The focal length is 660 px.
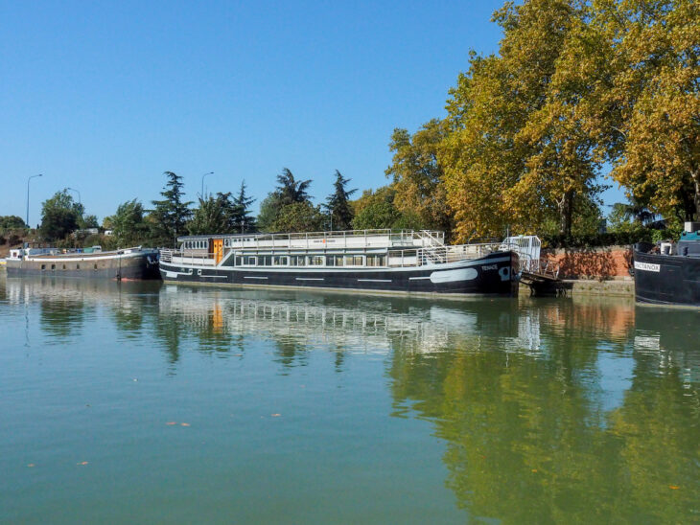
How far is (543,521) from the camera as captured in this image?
6.52m

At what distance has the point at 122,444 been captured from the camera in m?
8.98

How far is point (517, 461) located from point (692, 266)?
24.2 metres

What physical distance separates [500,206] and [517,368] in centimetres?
2728

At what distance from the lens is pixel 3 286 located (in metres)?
54.8

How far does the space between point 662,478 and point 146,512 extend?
19.0 feet

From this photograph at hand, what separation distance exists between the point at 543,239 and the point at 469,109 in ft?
34.0

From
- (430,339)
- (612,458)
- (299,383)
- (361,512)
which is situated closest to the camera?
(361,512)

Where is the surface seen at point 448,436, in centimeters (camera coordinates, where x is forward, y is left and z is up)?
(938, -140, -247)

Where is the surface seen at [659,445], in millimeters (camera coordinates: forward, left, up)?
(9000, -4214, -2489)

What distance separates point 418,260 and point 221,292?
1368cm

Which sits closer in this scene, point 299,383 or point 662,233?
point 299,383

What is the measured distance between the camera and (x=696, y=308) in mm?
28641

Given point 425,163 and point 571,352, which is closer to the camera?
point 571,352

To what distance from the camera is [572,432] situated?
9.61 metres

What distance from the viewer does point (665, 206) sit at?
3506 centimetres

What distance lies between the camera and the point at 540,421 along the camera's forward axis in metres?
10.2

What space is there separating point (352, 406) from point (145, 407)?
11.4 feet

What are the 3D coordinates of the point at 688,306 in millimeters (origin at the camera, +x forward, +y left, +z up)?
(28969, -14826, -1914)

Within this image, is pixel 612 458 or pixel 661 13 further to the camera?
pixel 661 13

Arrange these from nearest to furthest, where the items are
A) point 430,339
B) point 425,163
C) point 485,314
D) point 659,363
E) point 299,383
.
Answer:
point 299,383
point 659,363
point 430,339
point 485,314
point 425,163

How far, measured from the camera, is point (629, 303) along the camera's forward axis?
117 feet

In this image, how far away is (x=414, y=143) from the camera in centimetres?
6016
